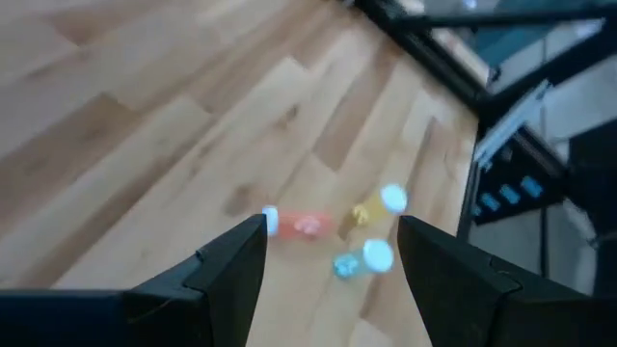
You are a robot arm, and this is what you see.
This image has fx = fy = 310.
vertical distance from gripper axis to the white cap seen at (378, 253) (gripper frame)?
a: up: 9.6 centimeters
b: down: 9.6 centimeters
Answer:
b
Side of the white cap seen at (378, 253) with respect to the end effector: left or right?
a: left
b: right
Answer:
b
Does the pink bottle seen at (290, 225) lie on the left-hand or right-hand side of the gripper?
a: right
b: left
Answer:
b
Given the gripper's current pointing direction, how far ahead of the fingertips is the pink bottle seen at (290, 225)?
a: 17.4 centimeters
b: 10.9 centimeters
Answer:
a
Teleop check — nudging the hand 5.2 centimeters forward, would it still be short of the white cap seen at (378, 253)?
a: No
b: Yes
Answer:
b
